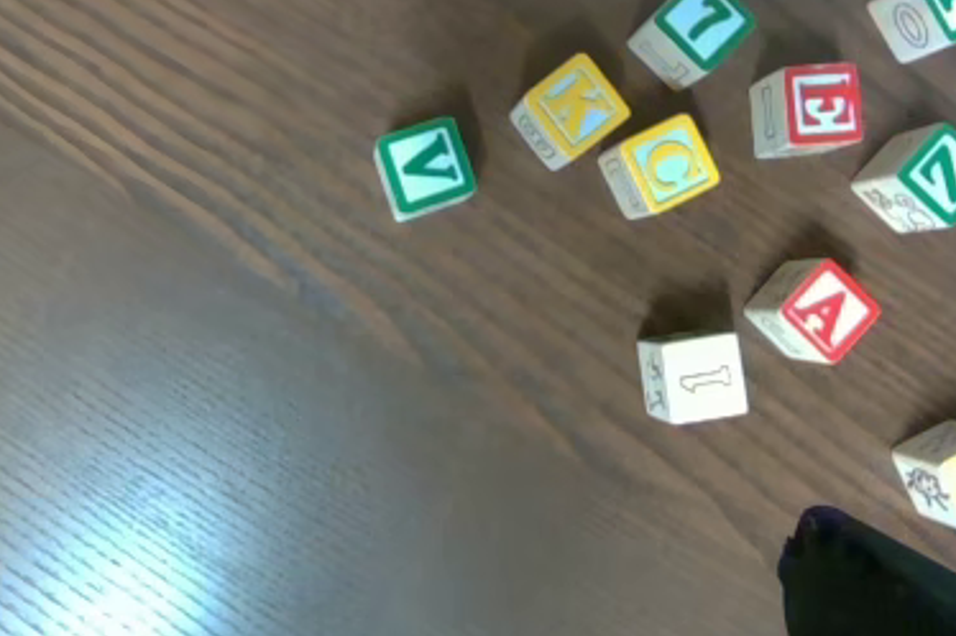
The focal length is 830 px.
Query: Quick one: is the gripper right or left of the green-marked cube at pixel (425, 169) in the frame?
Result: Left.
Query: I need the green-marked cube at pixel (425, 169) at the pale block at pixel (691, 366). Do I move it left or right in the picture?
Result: Right.
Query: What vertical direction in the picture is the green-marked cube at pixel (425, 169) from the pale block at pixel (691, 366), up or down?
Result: Up.
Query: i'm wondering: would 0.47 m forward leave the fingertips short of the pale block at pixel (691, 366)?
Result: No.
